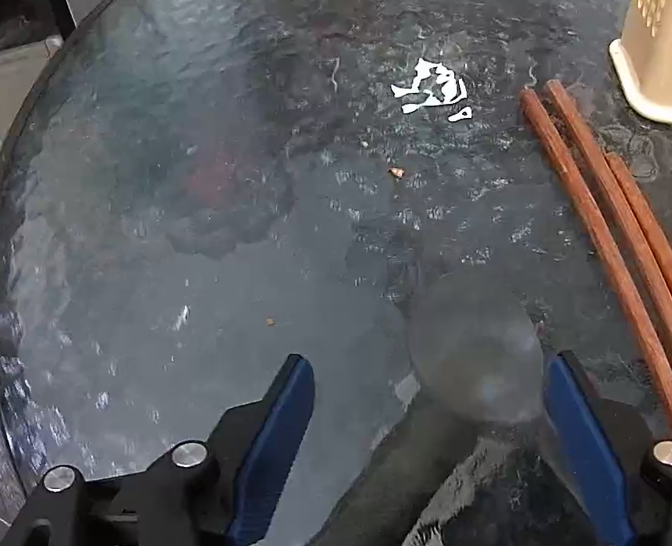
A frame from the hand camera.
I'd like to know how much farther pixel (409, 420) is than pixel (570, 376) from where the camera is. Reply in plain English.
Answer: The depth offset of pixel (409, 420) relative to pixel (570, 376) is 35 mm.
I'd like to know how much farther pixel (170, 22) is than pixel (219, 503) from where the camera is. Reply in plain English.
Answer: The depth offset of pixel (170, 22) relative to pixel (219, 503) is 185 mm.
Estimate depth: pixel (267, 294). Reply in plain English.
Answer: From the lens, pixel (267, 294) is about 150 mm away.
